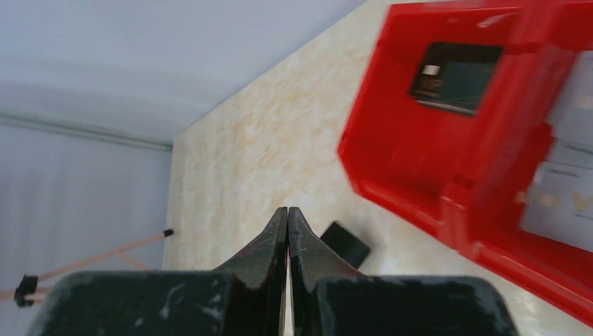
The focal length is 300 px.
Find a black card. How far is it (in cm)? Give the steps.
Pixel: (456, 71)
Opposite edges: (440, 108), (467, 44)
Apparent span = √((467 - 440)² + (108 - 44)²) = 69 px
True span ≈ 5.8 cm
Distance from the camera = focal length · true span / apparent span = 300 · 5.8 / 69 = 25.2 cm
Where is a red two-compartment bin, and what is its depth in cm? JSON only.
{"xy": [441, 164], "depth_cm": 29.1}
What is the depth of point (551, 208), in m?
0.217
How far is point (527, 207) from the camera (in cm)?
22.9
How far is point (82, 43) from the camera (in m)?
0.496
